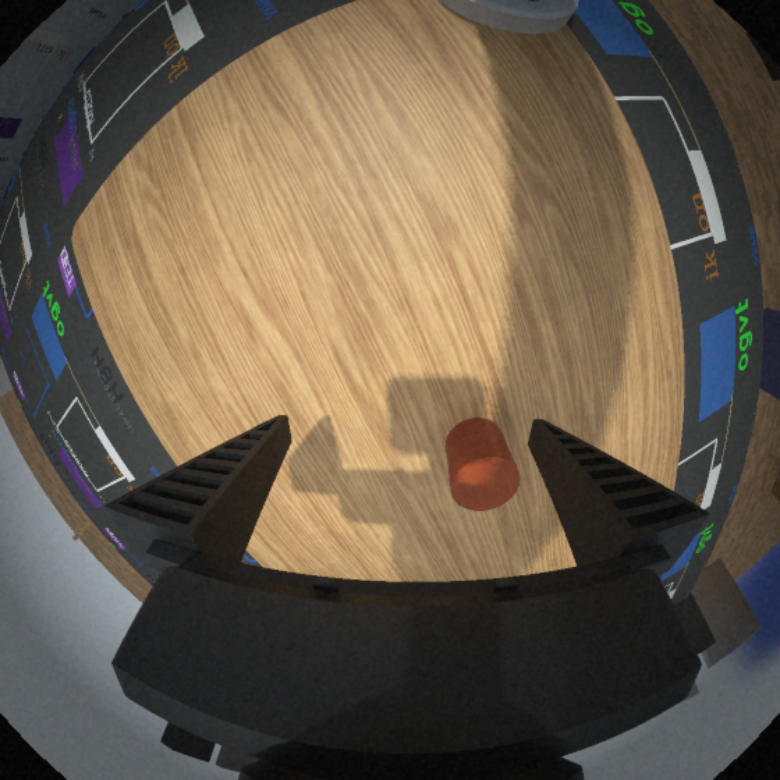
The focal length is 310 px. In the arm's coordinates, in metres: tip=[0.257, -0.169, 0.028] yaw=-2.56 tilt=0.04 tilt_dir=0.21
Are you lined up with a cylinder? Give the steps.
Cylinder: at (481, 465)
Spot straight below the gripper: (413, 381)
Offset right in the image ≈ 0.035 m
Offset up in the image ≈ -0.028 m
Image right, in the arm's axes = (cos(yaw), sin(yaw)) = (cos(-2.56), sin(-2.56)) = (-0.836, -0.549)
Image up, in the arm's axes = (-sin(yaw), cos(yaw)) = (0.549, -0.836)
Move = offset right × image right + offset up × image up = 0.035 × (-0.836, -0.549) + (-0.028) × (0.549, -0.836) = (-0.045, 0.004) m
New position = tip + move = (0.257, -0.169) + (-0.045, 0.004) = (0.212, -0.165) m
Length of the move = √((-0.045)² + 0.004²) = 0.045 m
Lined up (within 0.02 m)? 0.045 ≥ 0.02, so no
